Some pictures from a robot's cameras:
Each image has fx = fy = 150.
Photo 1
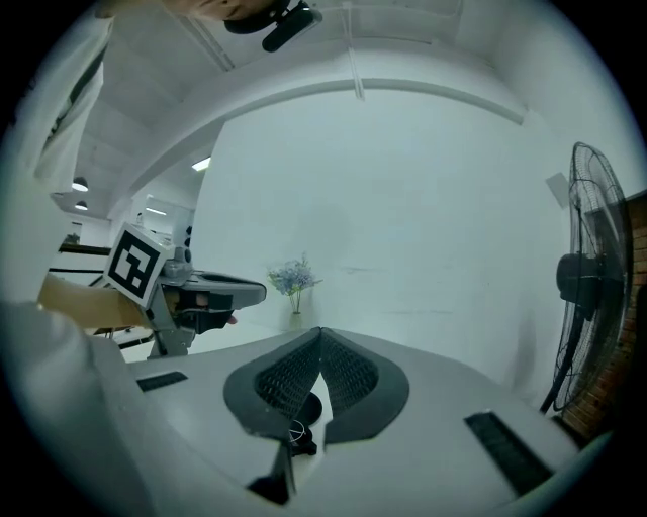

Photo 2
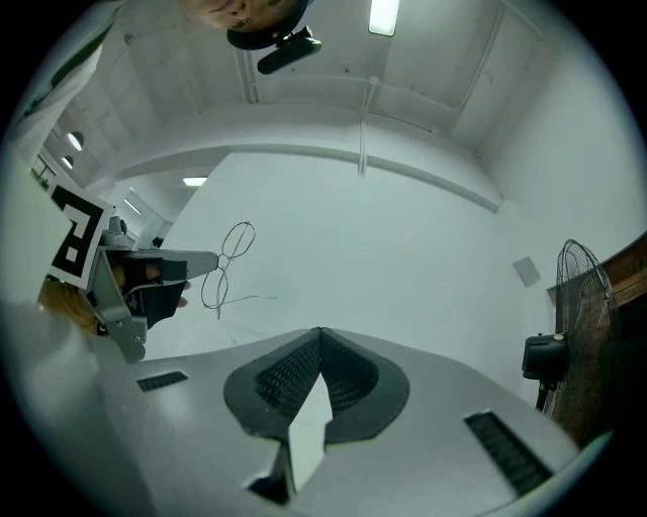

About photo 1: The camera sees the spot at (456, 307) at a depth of 0.448 meters.
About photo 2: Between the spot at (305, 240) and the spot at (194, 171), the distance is 1.527 meters.
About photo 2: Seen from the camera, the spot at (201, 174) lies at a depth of 1.164 meters.
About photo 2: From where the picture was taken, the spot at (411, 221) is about 0.720 meters away.
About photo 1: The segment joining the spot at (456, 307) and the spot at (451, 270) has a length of 0.144 meters.
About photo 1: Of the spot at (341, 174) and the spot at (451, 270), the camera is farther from the spot at (341, 174).
